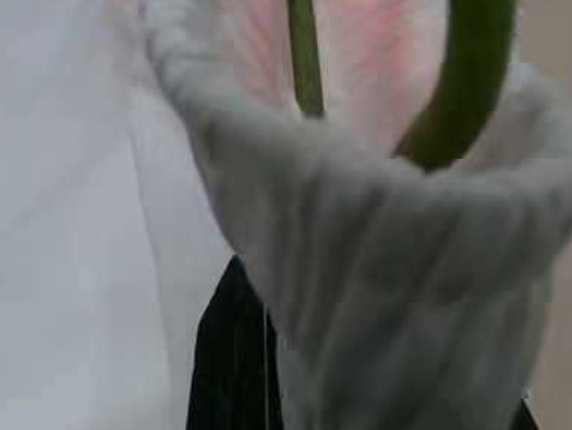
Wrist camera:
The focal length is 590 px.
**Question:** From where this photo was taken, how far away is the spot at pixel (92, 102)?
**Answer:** Looking through the camera, the spot at pixel (92, 102) is about 7.5in away.

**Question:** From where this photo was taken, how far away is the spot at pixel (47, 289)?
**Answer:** Looking through the camera, the spot at pixel (47, 289) is about 7.0in away.

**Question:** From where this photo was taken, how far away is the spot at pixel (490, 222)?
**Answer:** Looking through the camera, the spot at pixel (490, 222) is about 3.3in away.

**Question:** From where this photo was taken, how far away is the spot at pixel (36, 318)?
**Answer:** Looking through the camera, the spot at pixel (36, 318) is about 6.9in away.

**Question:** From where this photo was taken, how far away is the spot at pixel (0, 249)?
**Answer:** Looking through the camera, the spot at pixel (0, 249) is about 7.1in away.

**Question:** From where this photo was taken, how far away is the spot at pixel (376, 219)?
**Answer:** Looking through the camera, the spot at pixel (376, 219) is about 3.2in away.

